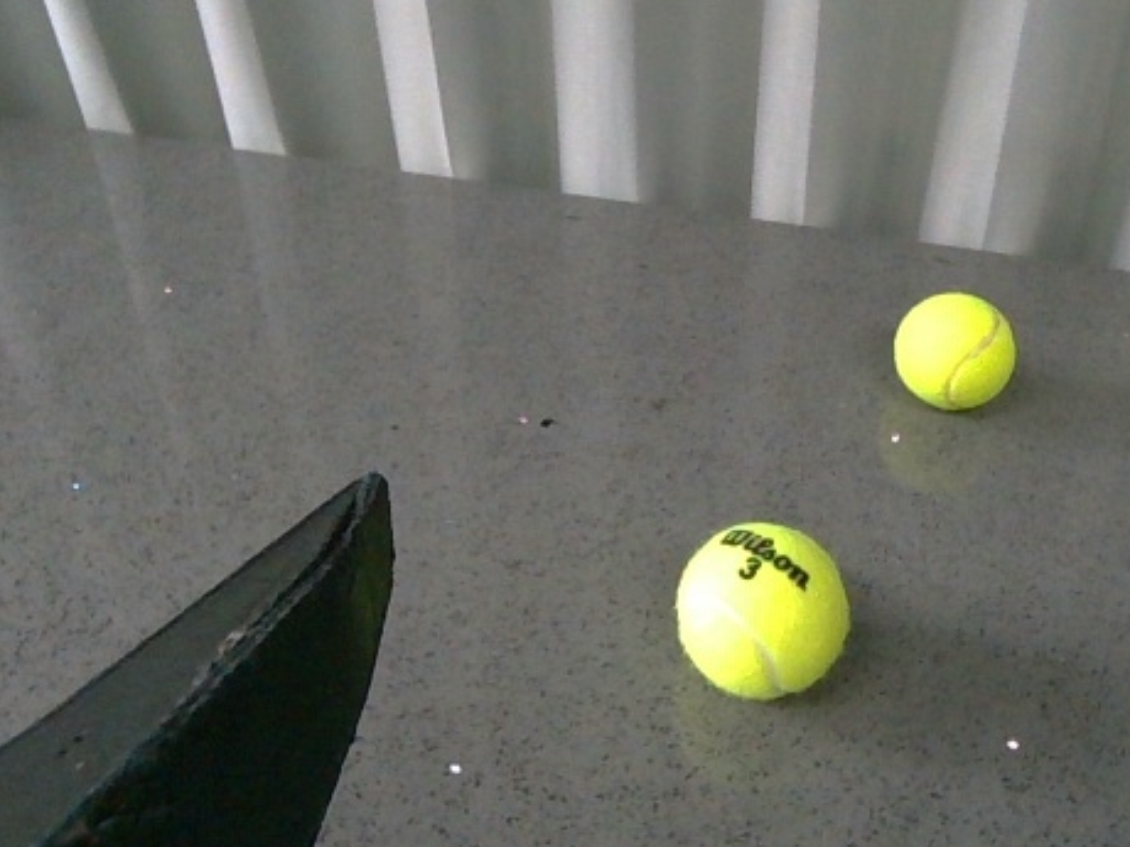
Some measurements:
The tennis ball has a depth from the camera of 361 millimeters.
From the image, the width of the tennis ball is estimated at 68 millimeters.
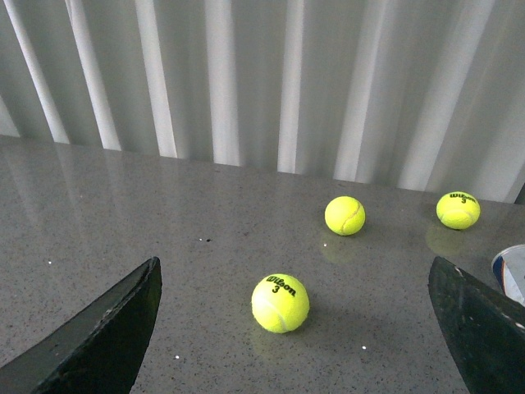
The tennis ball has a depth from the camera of 358 millimeters.
